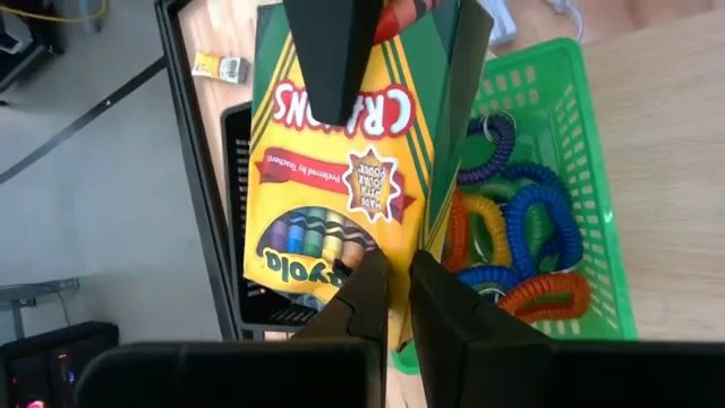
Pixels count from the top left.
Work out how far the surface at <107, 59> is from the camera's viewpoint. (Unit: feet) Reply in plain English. It's roughly 7.0 ft from the lens.
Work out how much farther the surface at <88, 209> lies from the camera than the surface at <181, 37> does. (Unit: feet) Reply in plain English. The surface at <88, 209> is farther by 5.3 ft.
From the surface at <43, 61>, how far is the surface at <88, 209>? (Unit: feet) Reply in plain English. It comes to 3.6 ft.
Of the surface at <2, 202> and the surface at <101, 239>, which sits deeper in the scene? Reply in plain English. Probably the surface at <2, 202>.
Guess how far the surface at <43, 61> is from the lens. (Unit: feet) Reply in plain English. 7.9 ft.
